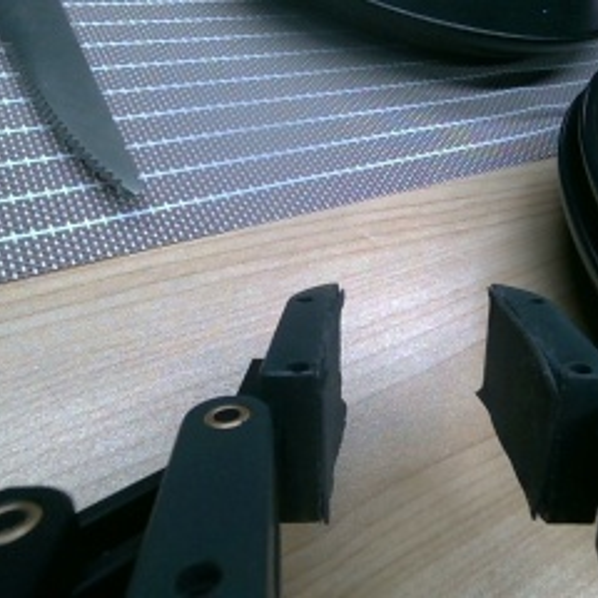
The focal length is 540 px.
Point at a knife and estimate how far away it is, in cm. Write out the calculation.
Location: (33, 26)
Edges: (41, 109), (94, 82)
Span in the image = sqrt((94 - 41)^2 + (109 - 82)^2) = 59 px
Physical span: about 1.7 cm
Depth = focal length * physical span / span in the image = 540 * 1.7 / 59 = 15.6 cm
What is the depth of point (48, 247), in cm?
12.4
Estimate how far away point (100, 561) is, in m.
0.061
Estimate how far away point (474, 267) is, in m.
0.155
